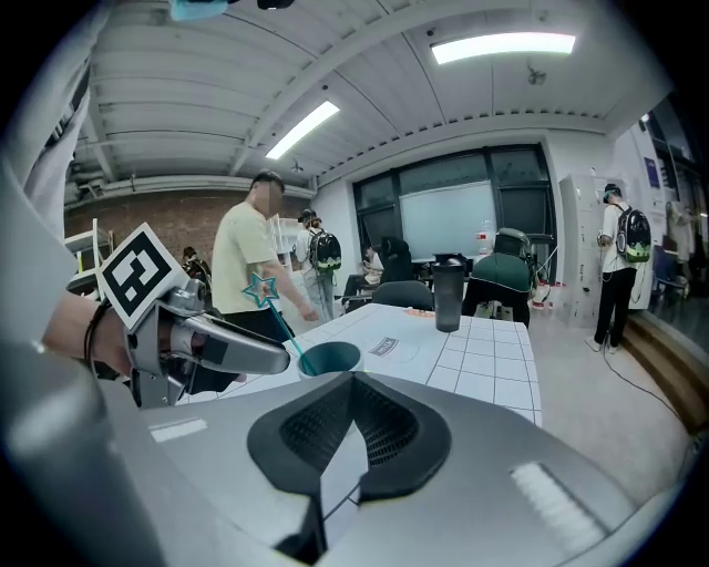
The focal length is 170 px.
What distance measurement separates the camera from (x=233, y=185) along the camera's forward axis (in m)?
2.194

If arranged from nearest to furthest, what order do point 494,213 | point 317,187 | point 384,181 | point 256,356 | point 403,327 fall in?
point 256,356 → point 403,327 → point 494,213 → point 384,181 → point 317,187

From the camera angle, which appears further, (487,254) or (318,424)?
(487,254)

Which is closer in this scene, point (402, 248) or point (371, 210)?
point (402, 248)

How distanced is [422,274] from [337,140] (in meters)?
2.861

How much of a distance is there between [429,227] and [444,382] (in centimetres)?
311.3

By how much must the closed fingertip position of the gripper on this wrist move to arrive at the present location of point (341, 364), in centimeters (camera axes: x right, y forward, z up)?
(-1.0, 11.8, -5.6)

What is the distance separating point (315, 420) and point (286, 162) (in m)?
3.675

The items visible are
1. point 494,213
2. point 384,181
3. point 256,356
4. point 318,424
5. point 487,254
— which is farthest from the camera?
point 384,181

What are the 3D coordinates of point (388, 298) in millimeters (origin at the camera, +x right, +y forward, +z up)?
(252, 1207, -77)

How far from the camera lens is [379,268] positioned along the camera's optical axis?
109.45 inches

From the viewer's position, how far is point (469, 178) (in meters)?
2.189

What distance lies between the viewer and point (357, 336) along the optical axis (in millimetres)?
484

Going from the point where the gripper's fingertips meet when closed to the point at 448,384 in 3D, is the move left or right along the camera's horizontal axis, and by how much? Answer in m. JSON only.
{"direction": "right", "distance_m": 0.174}

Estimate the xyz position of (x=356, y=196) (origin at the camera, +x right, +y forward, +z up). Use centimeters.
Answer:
(5.0, 351.0, 208.1)

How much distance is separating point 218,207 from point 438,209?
12.769 ft

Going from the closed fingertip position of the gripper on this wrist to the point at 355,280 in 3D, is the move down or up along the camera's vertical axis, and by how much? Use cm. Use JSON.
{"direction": "up", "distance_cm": 18.8}

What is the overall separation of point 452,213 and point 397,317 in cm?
284.5

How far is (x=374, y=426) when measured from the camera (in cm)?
8.2

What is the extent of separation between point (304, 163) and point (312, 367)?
370.6 centimetres

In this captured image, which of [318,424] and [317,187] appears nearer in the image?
[318,424]

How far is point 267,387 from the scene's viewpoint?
296mm

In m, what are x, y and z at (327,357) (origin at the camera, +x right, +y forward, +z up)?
(-0.037, 0.224, -0.097)

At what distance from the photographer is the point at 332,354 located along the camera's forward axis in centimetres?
22.4

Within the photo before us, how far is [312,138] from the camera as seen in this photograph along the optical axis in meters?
2.065

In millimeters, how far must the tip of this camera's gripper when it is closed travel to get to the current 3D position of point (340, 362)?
130

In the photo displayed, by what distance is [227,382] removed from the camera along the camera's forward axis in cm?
14.7
